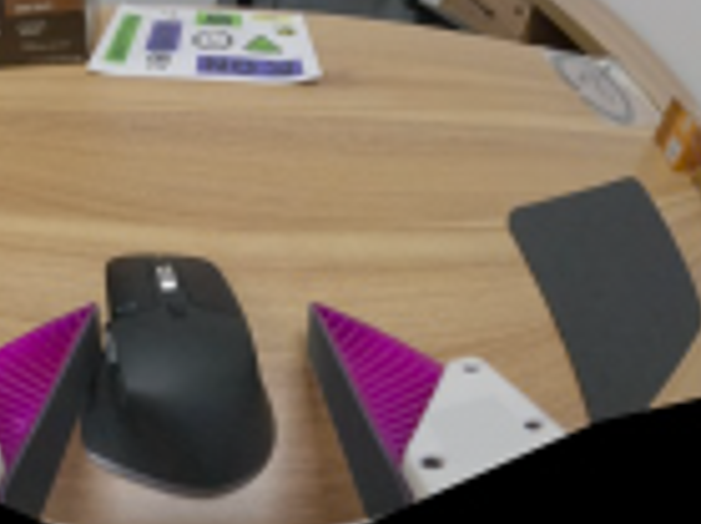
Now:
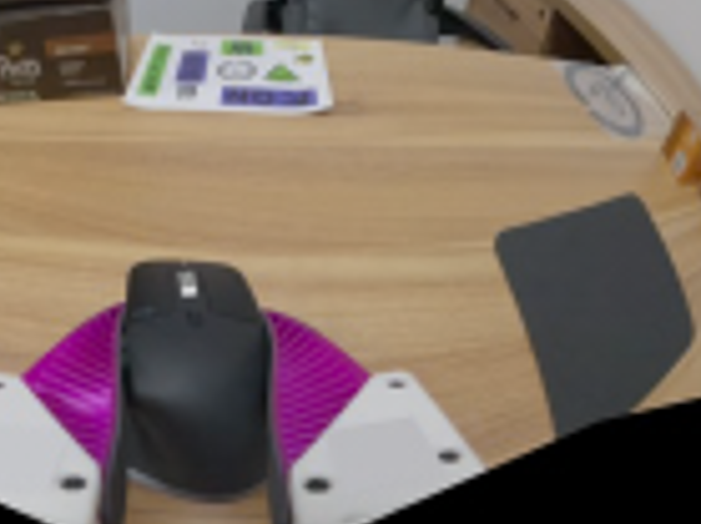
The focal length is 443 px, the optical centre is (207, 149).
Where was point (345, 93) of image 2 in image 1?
[332, 65]
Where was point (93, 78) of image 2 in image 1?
[55, 41]
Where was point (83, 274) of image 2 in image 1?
[35, 256]
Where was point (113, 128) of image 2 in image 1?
[75, 96]
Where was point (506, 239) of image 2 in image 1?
[519, 218]
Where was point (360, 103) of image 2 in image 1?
[349, 76]
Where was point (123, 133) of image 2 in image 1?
[86, 100]
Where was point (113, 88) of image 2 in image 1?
[77, 54]
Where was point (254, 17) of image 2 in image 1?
[225, 4]
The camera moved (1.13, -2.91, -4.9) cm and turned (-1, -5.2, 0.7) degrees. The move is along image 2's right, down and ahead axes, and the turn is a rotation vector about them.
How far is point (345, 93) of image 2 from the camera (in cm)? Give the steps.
Match in image 1: (332, 65)
Lens distortion: small
With the camera's turn undone = (332, 65) rotated by (1, 5.2, -0.7) degrees = (376, 52)
Shift in y = 52 - 93 = -41 px
Pixels from centre = 52 - 149 = -97 px
Depth = (focal length · move down - pixels from centre · move ahead) / shift = (443 · (-2.91) - (-97) · (-4.9)) / (-41) = (-1289.13 - 475.3) / (-41) = -1764.43 / (-41) = 43.0 cm
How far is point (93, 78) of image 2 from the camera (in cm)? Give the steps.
Match in image 1: (55, 41)
Lens distortion: too large to triangulate
Depth by eye ≈ 41.6 cm
